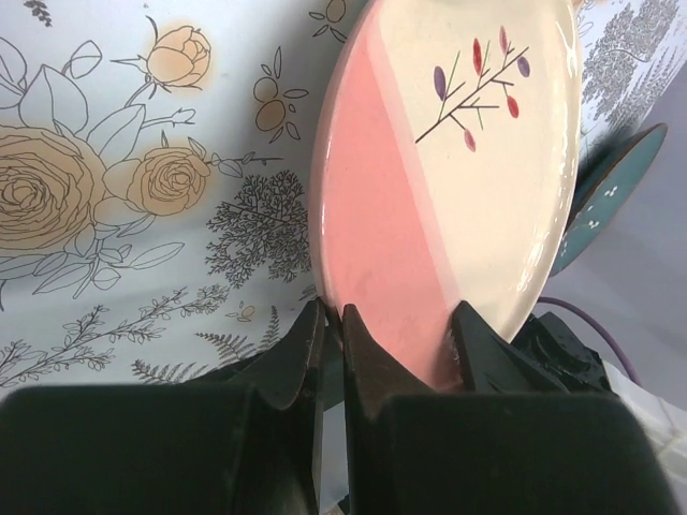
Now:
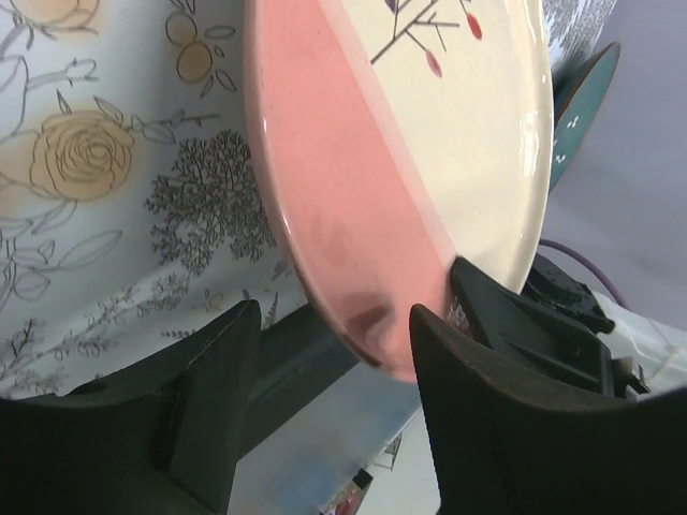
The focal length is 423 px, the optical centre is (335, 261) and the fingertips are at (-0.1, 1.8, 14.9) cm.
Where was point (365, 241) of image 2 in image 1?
[387, 286]
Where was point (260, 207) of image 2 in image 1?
[300, 237]
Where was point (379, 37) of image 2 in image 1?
[426, 121]
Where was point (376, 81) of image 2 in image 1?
[417, 157]
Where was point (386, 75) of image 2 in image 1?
[427, 152]
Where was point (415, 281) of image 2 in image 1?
[421, 320]
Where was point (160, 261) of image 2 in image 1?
[209, 272]
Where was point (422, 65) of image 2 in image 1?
[459, 143]
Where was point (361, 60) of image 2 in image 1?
[407, 141]
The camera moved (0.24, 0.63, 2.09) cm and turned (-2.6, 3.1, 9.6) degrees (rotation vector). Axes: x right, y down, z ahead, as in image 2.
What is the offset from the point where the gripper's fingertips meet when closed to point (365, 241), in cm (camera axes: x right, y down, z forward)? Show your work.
Match in image 1: (387, 286)
Lens distortion: small
With the camera's turn undone = (387, 286) rotated by (2.6, -3.1, -9.6) degrees = (366, 260)
Shift in y = 260 - 241 = 19 px
Pixels from centre = 260 - 261 = -1 px
Depth = (focal length × move down - pixels from centre × move ahead) / shift = (423 × 0.63 - (-1) × 2.09) / 19 = (266.49 - (-2.09)) / 19 = 268.58 / 19 = 14.1 cm
Right of the camera = (x - centre x) × depth / focal length = (365 - 335) × 14.1 / 423 = 1.0 cm
Down from the camera = (y - centre y) × depth / focal length = (241 - 261) × 14.1 / 423 = -0.7 cm
From the fingertips = (right, down, depth) - fingertips = (1.0, -0.7, 14.1) - (-0.1, 1.8, 14.9) = (1.1, -2.5, -0.8) cm
If I closed now, would that point be between the fingertips? no
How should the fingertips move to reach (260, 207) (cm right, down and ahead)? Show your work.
Match in image 1: (300, 237)
Lens distortion: small
With the camera's turn undone = (300, 237) rotated by (2.6, -3.1, -9.6) degrees = (272, 226)
Shift in y = 226 - 207 = 19 px
Pixels from centre = 226 - 261 = -35 px
Depth = (focal length × move down - pixels from centre × move ahead) / shift = (423 × 0.63 - (-35) × 2.09) / 19 = (266.49 - (-73.15)) / 19 = 339.64 / 19 = 17.9 cm
Right of the camera = (x - centre x) × depth / focal length = (260 - 335) × 17.9 / 423 = -3.2 cm
Down from the camera = (y - centre y) × depth / focal length = (207 - 261) × 17.9 / 423 = -2.3 cm
From the fingertips = (right, down, depth) - fingertips = (-3.2, -2.3, 17.9) - (-0.1, 1.8, 14.9) = (-3.1, -4.1, 3.0) cm
If I closed now, would that point be between the fingertips? no
